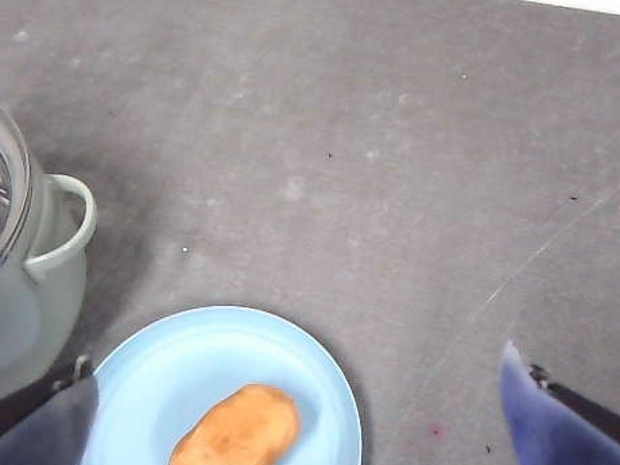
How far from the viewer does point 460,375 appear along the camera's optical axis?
0.46 metres

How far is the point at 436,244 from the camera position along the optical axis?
20.63 inches

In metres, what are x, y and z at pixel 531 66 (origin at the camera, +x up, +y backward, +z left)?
(0.174, -0.654, -0.233)

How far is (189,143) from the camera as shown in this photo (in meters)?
0.59

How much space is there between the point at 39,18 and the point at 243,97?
263mm

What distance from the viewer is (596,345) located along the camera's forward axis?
47.2 centimetres

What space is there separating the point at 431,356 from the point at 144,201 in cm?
28.3

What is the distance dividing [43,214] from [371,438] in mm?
269

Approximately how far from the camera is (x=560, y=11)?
2.325ft

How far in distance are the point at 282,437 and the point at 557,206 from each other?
12.94 inches

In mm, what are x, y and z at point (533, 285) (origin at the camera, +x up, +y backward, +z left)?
(-44, -503, -184)

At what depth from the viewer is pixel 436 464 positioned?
42.0cm

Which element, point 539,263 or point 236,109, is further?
point 236,109

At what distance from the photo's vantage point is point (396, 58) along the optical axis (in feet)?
2.17

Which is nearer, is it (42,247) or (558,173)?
(42,247)

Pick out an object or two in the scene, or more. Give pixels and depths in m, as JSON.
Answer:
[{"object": "plate", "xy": [143, 395], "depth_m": 0.438}, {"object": "steamer", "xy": [8, 313], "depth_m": 0.375}, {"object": "potato", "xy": [233, 449], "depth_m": 0.369}]

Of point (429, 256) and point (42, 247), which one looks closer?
point (42, 247)

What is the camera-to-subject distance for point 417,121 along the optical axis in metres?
0.61
